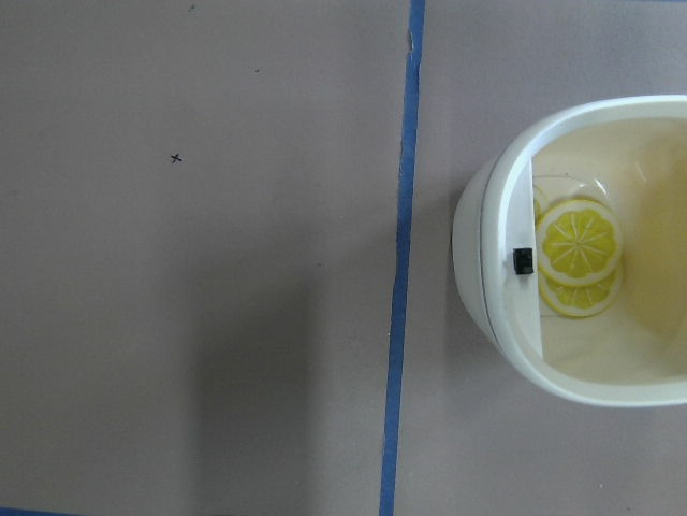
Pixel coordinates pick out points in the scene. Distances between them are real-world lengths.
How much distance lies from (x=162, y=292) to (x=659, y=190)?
34.1cm

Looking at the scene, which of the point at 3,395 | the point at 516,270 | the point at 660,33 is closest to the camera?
the point at 516,270

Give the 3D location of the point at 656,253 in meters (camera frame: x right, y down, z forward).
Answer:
(0.201, -0.002, 0.320)

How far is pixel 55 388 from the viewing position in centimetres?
37.5

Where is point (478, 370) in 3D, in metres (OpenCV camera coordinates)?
(0.095, 0.081, 0.354)

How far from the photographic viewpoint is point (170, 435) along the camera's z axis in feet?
1.216

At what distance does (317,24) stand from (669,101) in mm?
235

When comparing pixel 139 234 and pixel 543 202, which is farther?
pixel 139 234

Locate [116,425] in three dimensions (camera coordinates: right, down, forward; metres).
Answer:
(-0.172, 0.127, 0.373)

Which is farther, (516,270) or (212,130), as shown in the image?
(212,130)

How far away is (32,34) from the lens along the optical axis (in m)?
0.365

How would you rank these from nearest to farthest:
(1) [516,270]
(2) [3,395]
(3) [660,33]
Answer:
1. (1) [516,270]
2. (3) [660,33]
3. (2) [3,395]

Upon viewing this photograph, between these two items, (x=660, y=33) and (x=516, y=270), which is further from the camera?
(x=660, y=33)

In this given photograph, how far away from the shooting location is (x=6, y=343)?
1.233 feet

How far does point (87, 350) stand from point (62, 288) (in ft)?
0.165

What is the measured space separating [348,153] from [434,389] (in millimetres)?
180

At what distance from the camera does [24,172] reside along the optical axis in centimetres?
37.0

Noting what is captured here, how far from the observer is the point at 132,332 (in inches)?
14.54

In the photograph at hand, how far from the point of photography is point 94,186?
367 mm

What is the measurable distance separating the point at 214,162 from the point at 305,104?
7.8cm

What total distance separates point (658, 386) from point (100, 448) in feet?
1.212

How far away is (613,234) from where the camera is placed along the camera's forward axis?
0.340 m

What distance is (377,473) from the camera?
362 millimetres
